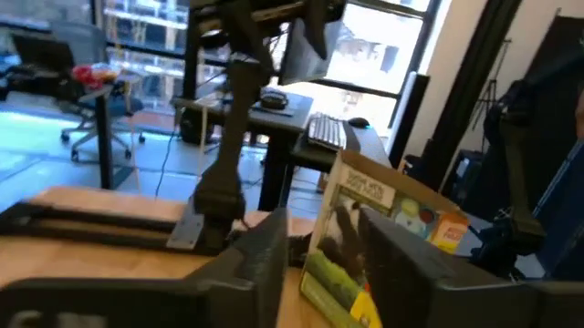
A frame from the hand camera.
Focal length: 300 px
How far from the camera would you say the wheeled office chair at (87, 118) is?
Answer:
2.60 m.
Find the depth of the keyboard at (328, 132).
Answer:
1.09 m.
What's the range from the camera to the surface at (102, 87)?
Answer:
1.78 m.
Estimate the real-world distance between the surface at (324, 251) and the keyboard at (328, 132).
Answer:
0.68 m.
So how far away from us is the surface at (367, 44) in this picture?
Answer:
3.08 m.
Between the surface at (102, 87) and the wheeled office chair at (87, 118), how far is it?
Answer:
1.06 m.
